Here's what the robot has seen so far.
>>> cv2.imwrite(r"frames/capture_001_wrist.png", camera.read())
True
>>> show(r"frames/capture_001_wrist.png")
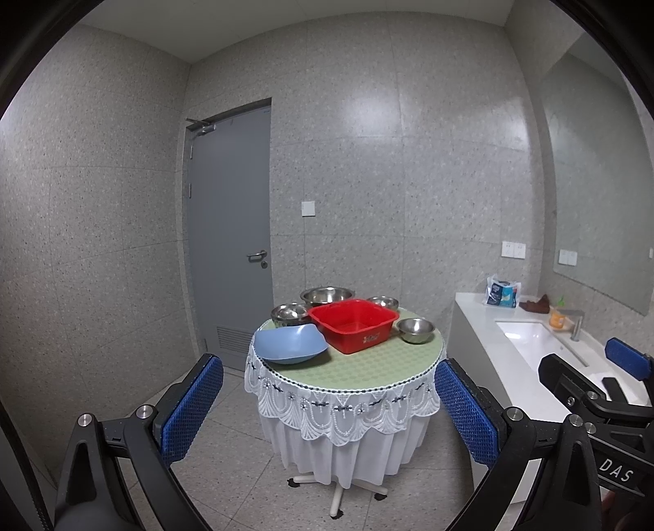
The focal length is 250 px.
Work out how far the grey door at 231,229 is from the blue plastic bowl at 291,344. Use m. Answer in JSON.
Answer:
{"estimate_m": 1.42}
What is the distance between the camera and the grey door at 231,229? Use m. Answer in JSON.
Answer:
{"estimate_m": 1.83}
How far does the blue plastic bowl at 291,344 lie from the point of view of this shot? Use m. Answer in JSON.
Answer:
{"estimate_m": 0.71}
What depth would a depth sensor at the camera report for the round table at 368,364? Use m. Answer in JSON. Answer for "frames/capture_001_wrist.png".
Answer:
{"estimate_m": 0.66}
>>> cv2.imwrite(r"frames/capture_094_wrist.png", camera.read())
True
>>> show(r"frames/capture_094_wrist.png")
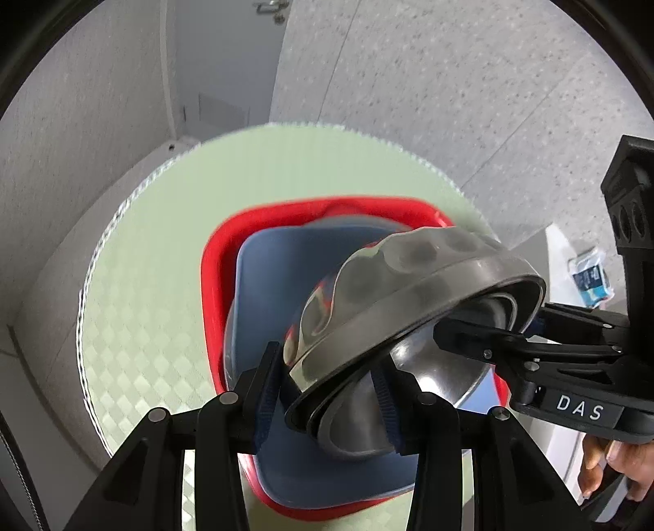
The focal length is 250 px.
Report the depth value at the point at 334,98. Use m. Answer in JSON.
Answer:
{"estimate_m": 0.59}
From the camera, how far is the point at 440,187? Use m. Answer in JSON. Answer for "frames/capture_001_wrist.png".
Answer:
{"estimate_m": 1.31}
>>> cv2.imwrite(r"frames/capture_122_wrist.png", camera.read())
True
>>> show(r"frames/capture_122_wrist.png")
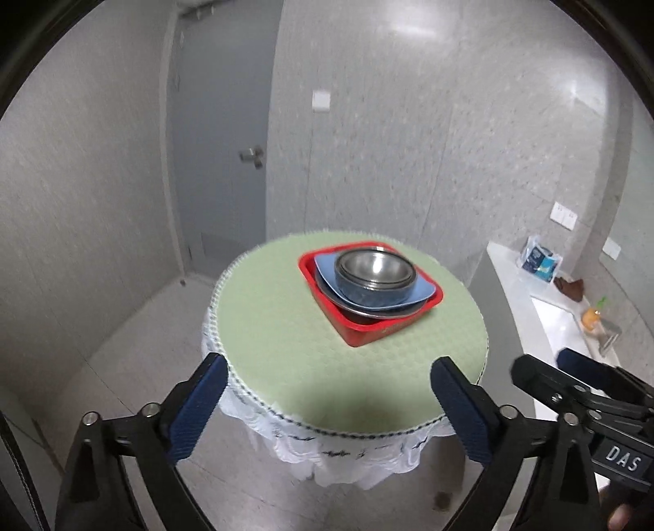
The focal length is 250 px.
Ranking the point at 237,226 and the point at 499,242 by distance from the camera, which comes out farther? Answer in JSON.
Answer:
{"estimate": "point at 237,226"}
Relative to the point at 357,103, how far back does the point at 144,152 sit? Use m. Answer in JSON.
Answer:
{"estimate_m": 0.33}
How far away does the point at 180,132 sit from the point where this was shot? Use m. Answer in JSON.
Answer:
{"estimate_m": 1.19}
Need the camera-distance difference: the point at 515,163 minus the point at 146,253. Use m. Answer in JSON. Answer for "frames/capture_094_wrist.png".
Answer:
{"estimate_m": 0.21}
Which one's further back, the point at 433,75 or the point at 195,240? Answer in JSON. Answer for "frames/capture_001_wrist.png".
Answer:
{"estimate": "point at 195,240"}
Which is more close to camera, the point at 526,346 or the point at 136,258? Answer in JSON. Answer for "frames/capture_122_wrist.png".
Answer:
{"estimate": "point at 526,346"}
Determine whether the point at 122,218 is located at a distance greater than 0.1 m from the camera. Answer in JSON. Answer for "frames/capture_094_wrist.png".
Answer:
{"estimate": true}
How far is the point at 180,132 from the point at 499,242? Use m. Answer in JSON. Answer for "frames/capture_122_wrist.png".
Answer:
{"estimate_m": 1.86}
